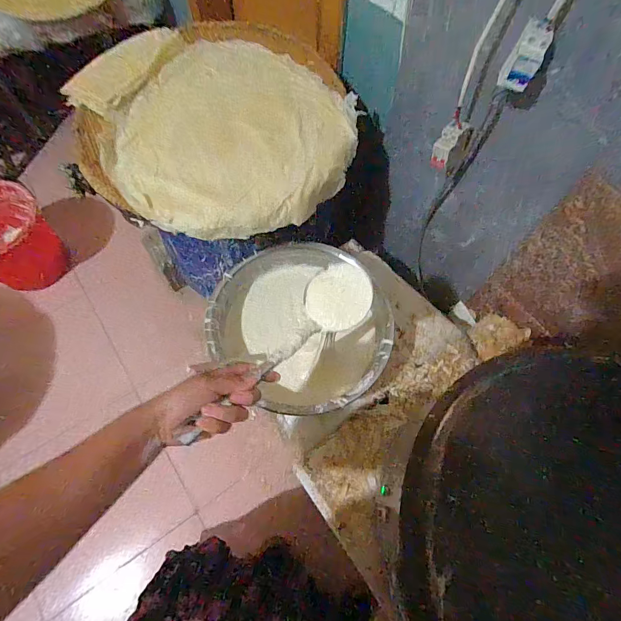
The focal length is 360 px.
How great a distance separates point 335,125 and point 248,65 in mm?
290

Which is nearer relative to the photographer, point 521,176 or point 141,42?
point 521,176

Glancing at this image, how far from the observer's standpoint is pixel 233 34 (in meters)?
0.922

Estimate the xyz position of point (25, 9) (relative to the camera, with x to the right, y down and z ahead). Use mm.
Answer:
(-1020, -1079, 1278)

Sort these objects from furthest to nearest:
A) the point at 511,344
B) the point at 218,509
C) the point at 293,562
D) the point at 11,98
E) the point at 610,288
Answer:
the point at 11,98 > the point at 218,509 > the point at 511,344 > the point at 293,562 > the point at 610,288

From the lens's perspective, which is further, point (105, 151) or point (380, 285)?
point (380, 285)

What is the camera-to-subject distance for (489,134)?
0.688 m

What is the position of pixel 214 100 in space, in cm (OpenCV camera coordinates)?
(-22.1, -48.5, 82.4)

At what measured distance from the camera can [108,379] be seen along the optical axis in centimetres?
149.6

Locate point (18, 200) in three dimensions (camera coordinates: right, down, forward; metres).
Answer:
(-1.207, -0.454, 1.477)

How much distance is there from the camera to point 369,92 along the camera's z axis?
0.933 metres

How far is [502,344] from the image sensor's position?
851 mm

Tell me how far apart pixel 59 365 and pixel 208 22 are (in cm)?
124.9

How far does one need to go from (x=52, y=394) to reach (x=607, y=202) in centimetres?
172.7

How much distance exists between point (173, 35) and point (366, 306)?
2.879 ft

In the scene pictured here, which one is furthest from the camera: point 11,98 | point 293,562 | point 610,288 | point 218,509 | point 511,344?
point 11,98

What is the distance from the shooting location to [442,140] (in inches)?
27.53

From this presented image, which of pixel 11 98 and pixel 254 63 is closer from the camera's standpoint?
pixel 254 63

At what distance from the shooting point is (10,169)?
159.6cm

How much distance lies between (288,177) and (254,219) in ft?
0.365

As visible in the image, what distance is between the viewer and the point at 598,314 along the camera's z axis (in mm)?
683

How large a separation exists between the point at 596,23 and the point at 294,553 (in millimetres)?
993

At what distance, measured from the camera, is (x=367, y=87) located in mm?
934
